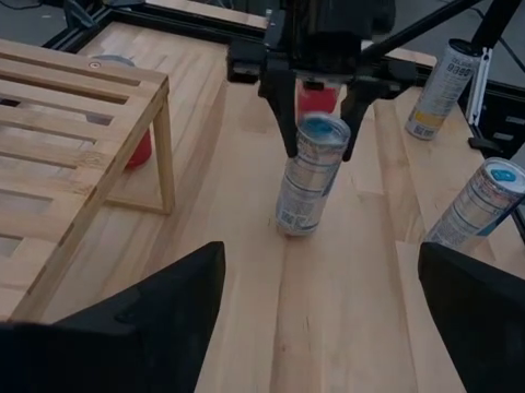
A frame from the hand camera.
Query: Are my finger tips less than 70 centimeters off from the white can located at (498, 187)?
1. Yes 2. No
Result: 1. Yes
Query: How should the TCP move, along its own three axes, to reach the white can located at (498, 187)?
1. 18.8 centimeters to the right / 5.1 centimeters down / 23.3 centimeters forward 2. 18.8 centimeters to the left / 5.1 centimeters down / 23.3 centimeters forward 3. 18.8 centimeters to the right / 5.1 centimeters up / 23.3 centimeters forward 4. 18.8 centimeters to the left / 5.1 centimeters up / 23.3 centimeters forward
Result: 1. 18.8 centimeters to the right / 5.1 centimeters down / 23.3 centimeters forward
